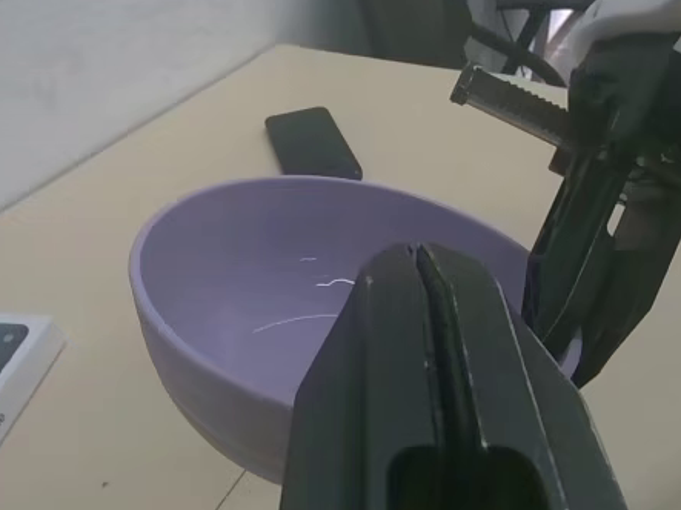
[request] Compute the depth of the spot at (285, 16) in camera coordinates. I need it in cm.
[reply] 84 centimetres
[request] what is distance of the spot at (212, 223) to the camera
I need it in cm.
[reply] 21 centimetres
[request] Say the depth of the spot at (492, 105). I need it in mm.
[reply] 200 millimetres
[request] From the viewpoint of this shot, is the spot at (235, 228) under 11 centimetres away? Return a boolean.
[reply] false
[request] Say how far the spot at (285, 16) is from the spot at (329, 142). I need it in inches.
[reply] 12 inches
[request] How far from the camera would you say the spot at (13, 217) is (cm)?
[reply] 57 centimetres
